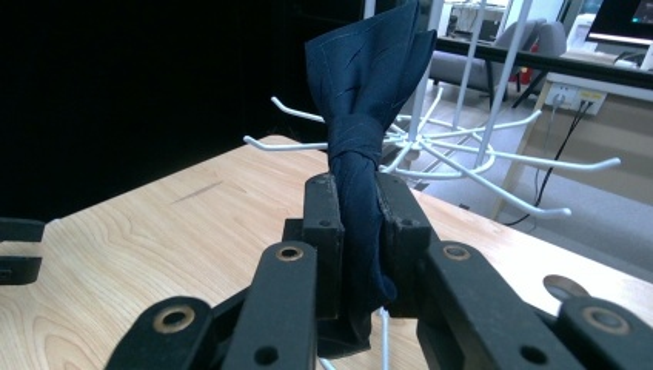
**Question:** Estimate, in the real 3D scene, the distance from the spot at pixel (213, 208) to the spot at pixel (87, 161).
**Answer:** 77cm

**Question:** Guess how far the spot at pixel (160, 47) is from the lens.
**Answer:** 105cm from the camera.

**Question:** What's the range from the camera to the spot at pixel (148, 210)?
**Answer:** Looks like 46cm.

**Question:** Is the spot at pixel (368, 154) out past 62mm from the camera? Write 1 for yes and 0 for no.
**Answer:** 1

